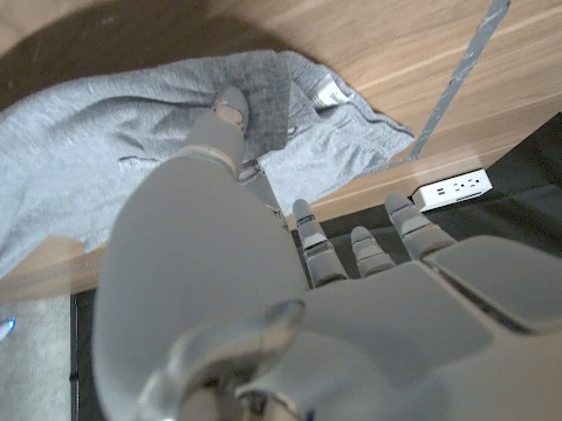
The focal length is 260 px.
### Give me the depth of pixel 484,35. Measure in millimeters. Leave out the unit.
265

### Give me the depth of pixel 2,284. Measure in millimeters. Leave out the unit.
541

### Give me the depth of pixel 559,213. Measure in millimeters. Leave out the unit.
649

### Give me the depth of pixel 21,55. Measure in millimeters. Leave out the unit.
157

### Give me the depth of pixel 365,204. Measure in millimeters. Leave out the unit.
705

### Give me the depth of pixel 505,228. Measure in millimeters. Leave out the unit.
664

